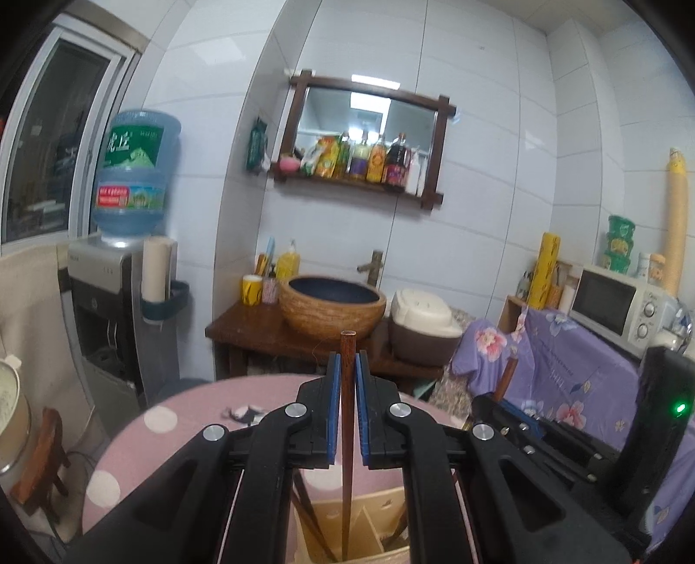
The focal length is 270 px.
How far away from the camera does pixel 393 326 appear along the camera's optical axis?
813mm

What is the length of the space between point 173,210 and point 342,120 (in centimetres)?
81.0

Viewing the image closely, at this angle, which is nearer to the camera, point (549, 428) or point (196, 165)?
point (549, 428)

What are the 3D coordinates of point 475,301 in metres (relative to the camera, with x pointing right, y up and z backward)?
(0.646, -0.052, -1.242)

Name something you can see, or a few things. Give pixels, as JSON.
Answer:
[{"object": "large blue plastic water bottle", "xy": [133, 178]}]

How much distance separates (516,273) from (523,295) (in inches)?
4.87

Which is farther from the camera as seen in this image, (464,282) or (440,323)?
(464,282)

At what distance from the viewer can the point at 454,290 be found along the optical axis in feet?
4.029

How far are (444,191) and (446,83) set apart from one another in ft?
1.964

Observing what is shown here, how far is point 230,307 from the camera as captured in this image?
0.973 m

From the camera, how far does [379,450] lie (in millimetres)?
64

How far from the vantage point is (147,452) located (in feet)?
0.933

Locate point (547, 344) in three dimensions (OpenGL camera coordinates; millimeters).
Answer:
(812, -219, -851)

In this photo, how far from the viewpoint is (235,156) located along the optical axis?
73.2 centimetres

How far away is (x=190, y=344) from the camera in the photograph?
860mm

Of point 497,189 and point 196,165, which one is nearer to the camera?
point 196,165

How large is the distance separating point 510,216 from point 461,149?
41.6 cm

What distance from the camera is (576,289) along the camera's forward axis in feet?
2.734
